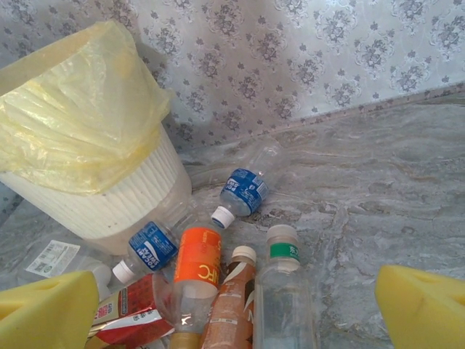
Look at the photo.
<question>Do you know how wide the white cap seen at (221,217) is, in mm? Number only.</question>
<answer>29</answer>
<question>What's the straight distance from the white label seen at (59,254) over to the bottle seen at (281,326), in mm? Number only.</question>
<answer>386</answer>
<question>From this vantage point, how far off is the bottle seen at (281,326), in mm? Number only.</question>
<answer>286</answer>
